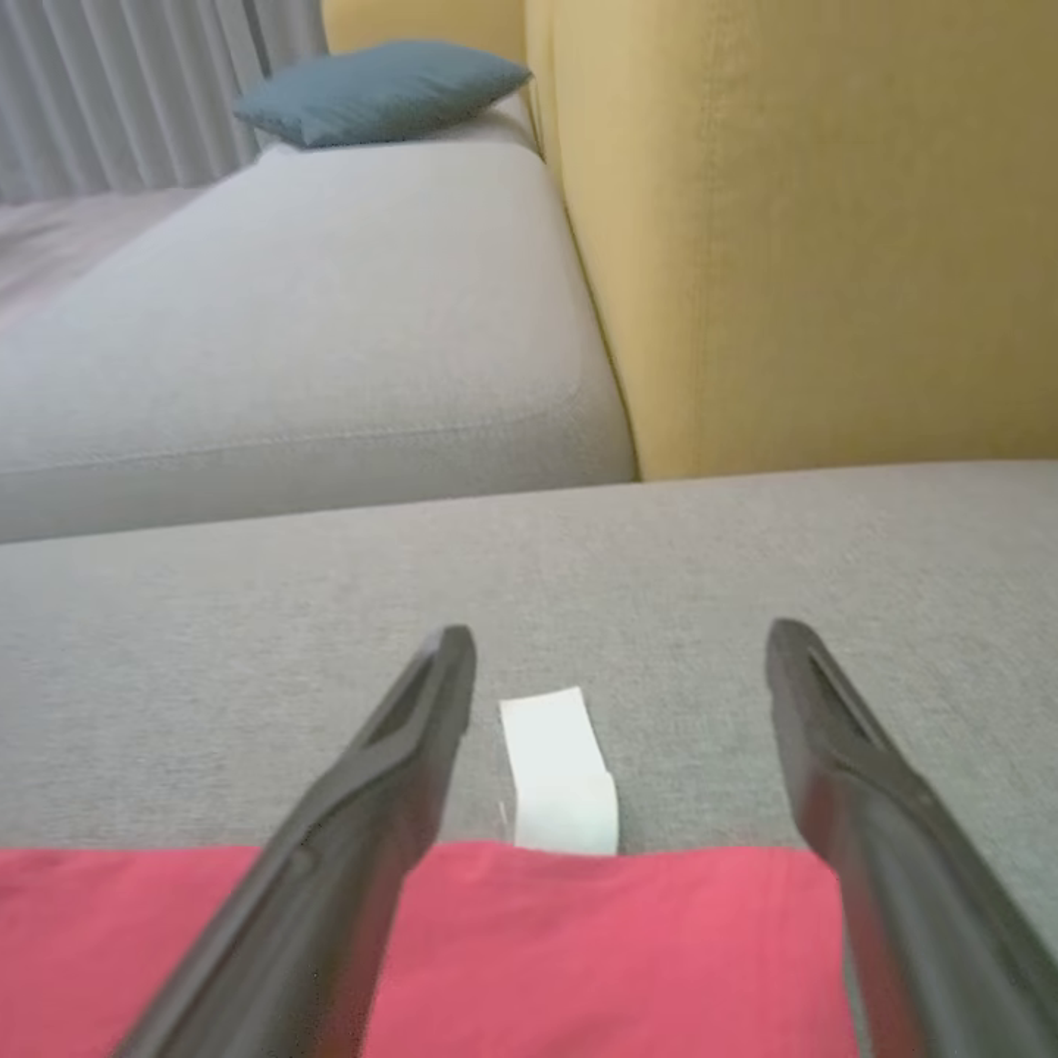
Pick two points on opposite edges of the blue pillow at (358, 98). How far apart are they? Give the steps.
Actual size ≈ 54.4 cm
Edge pixels: (245, 123), (518, 65)
Size in pixels = sqrt((518 - 245)^2 + (123 - 65)^2) = 279 px
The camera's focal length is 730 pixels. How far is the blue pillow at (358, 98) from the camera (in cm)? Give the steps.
Depth = focal length * actual size / size in pixels = 730 * 54.4 / 279 = 142.3 cm
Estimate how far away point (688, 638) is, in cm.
24.7
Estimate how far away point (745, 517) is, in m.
0.318
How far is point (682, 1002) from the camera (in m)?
0.150
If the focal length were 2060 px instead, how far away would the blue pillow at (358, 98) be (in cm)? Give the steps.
Depth = focal length * actual size / size in pixels = 2060 * 54.4 / 279 = 401.7 cm
